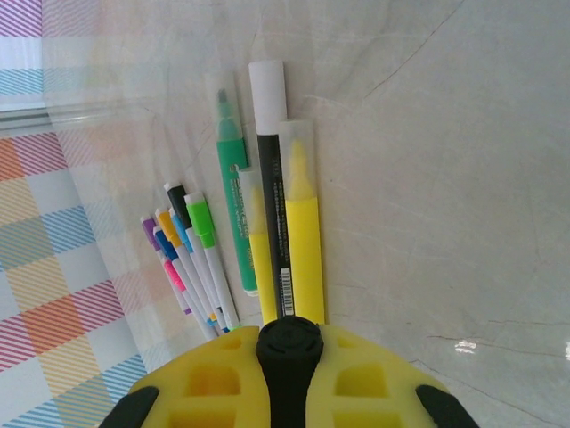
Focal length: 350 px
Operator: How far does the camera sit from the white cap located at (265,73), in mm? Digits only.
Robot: 154
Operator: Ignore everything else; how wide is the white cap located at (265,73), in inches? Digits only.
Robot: 0.6
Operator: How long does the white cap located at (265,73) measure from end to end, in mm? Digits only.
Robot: 32
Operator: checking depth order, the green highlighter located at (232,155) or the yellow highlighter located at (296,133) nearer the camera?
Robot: yellow highlighter
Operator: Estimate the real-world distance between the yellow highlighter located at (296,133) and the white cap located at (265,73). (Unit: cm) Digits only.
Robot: 3.0
